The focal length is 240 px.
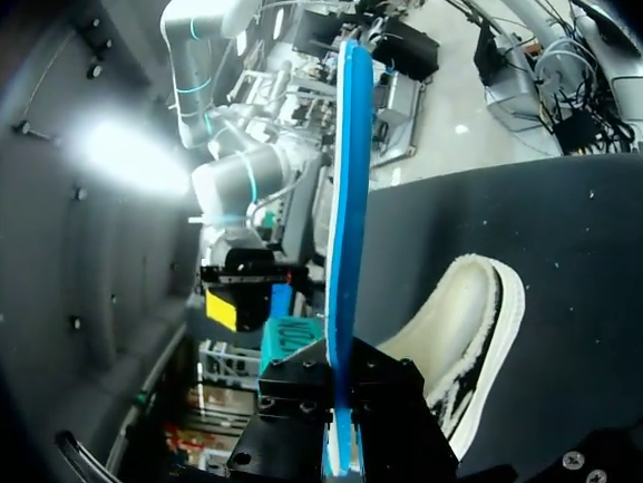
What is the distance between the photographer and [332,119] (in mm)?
3562

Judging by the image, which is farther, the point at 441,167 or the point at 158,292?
the point at 158,292

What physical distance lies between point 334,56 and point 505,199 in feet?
7.61

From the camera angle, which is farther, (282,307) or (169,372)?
(169,372)

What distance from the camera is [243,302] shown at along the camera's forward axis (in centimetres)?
26.6

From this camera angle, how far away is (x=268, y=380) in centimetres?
6.9

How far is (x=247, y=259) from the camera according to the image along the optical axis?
0.28 m

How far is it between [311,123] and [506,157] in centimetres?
333.9

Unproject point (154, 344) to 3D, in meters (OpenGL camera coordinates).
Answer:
(-3.099, -1.773, -3.188)

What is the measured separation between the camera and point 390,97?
1.56 metres

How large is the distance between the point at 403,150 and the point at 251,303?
1.77 m

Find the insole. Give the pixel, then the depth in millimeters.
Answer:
(346,194), 66 millimeters

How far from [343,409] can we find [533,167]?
25.1cm

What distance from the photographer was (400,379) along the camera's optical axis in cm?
7.0

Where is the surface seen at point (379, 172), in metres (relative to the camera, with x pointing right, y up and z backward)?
(0.553, 0.678, -2.180)

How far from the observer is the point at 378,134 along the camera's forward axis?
2.07 metres

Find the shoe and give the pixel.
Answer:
(467, 339)

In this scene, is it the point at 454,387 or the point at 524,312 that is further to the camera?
the point at 524,312

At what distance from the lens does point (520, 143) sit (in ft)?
2.28
